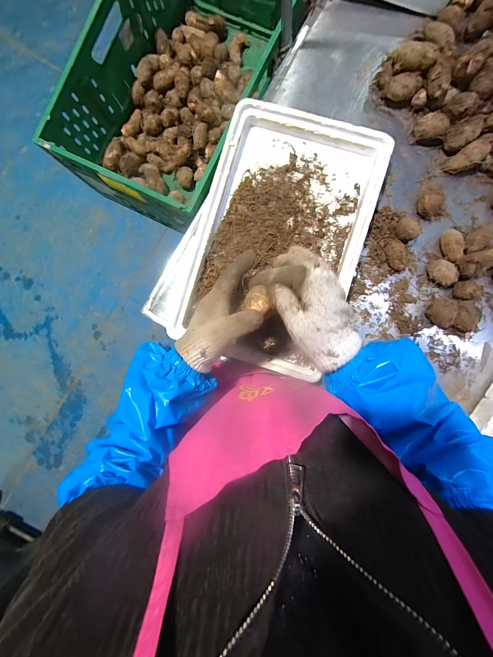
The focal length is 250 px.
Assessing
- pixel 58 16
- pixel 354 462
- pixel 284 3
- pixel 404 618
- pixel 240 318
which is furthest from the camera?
pixel 58 16

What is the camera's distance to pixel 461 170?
46.6 cm

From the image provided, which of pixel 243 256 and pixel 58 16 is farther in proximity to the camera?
pixel 58 16

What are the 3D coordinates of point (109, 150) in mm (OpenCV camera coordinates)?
(-358, -467, 661)

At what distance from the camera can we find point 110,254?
130.0 centimetres

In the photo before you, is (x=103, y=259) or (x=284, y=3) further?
(x=103, y=259)

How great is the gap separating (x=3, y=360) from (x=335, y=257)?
1654mm

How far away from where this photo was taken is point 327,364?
315 millimetres

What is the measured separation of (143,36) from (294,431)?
955 millimetres

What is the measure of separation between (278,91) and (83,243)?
1.220m

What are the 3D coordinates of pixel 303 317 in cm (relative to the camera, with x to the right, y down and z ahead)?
(6.9, -1.3, 30.5)

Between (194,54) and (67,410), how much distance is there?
5.007ft

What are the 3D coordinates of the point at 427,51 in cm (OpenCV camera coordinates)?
(30.2, -46.3, 42.2)

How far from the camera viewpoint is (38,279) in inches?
52.17

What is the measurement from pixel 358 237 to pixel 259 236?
17.9cm

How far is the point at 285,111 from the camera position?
45.8 cm

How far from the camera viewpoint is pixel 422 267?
48.5 centimetres

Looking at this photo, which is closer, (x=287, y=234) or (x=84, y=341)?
(x=287, y=234)

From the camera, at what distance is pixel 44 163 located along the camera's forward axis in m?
1.297

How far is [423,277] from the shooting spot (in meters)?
0.483

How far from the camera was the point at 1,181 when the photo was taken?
1330 mm

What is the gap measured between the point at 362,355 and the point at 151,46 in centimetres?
92.5

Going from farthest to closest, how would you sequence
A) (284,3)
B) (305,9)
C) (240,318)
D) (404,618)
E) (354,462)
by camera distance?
(305,9) > (284,3) > (240,318) > (354,462) > (404,618)
